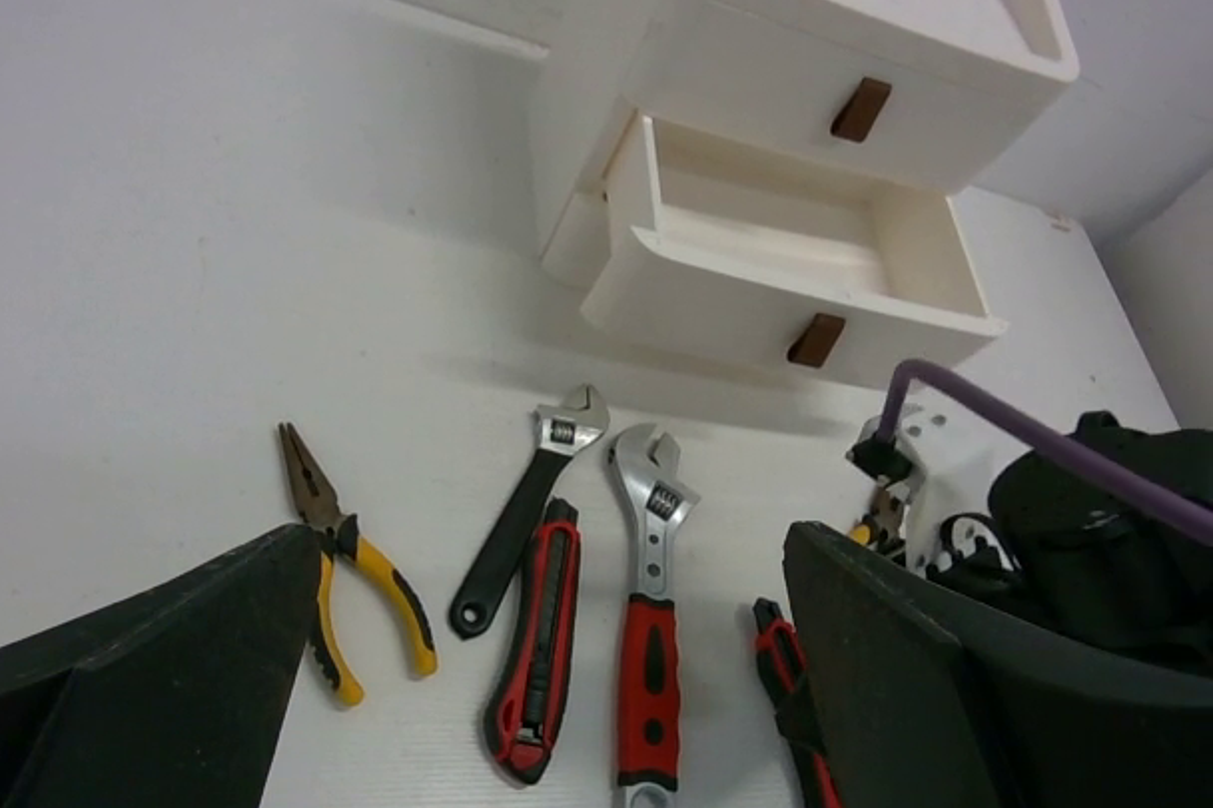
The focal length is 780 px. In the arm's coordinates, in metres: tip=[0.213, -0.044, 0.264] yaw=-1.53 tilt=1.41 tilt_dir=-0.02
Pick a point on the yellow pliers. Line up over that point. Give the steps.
Yellow pliers: at (380, 569)
Spot straight below the gripper: (374, 754)
Error right in the picture ≈ -0.009 m
Error up in the picture ≈ 0.090 m
Picture right, in the arm's axes = (cos(yaw), sin(yaw)) = (cos(-1.53), sin(-1.53)) = (0.041, -0.999)
Picture up, in the arm's axes = (-sin(yaw), cos(yaw)) = (0.999, 0.041)
Move = error right * picture right + error up * picture up = -0.009 * (0.041, -0.999) + 0.090 * (0.999, 0.041) = (0.090, 0.013) m
Goal = tip + move = (0.213, -0.044) + (0.090, 0.013) = (0.303, -0.031) m
Length of the move = sqrt(0.090^2 + 0.013^2) = 0.091 m
Lined up before moving (within 0.02 m)? 0.091 >= 0.02, so no
